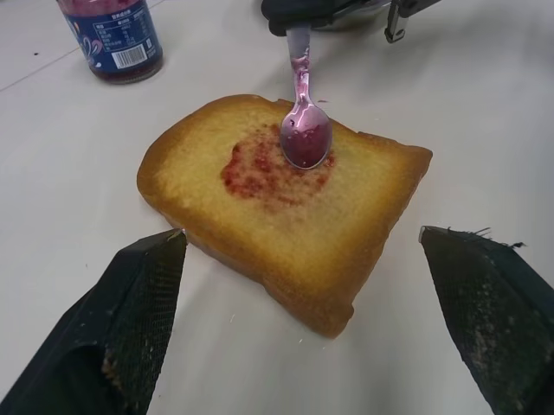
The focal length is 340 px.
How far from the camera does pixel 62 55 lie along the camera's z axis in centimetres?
29.8

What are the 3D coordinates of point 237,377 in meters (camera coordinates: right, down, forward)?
(-0.016, 0.068, 0.139)

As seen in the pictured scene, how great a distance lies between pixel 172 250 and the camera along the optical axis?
0.291 feet

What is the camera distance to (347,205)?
6.48 inches

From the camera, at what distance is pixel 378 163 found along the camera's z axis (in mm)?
180

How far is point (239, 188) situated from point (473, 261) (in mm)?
117

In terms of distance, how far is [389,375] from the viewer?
5.39 inches

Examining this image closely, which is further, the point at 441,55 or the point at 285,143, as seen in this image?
the point at 441,55

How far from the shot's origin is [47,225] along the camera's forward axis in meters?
0.188

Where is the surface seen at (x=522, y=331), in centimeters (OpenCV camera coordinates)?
(4.4, 2.2, 6.1)

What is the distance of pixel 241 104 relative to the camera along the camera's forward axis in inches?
8.44

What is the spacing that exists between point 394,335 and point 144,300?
11.4 centimetres

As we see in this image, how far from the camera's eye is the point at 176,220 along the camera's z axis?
0.166 metres

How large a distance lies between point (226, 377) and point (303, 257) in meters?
0.058

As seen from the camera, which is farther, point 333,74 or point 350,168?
point 333,74

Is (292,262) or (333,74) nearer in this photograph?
(292,262)

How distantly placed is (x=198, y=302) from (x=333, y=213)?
7.5 cm

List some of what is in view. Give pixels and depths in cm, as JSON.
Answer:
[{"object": "spoon", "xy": [305, 138], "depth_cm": 17.4}]
